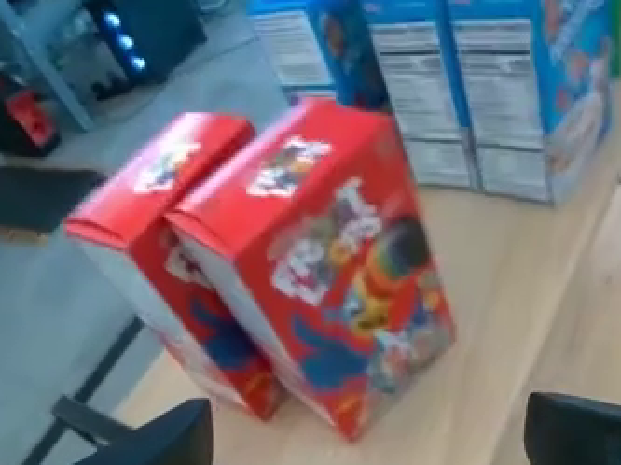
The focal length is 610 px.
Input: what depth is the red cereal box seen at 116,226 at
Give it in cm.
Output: Roughly 21.4 cm from the viewpoint.
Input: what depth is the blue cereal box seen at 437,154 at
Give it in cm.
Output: Roughly 32.9 cm from the viewpoint.
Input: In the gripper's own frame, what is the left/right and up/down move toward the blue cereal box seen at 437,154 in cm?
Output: Jog 5.8 cm to the right and 2.8 cm up.
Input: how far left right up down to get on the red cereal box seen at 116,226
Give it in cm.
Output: The offset is 8.0 cm to the left and 1.3 cm up.
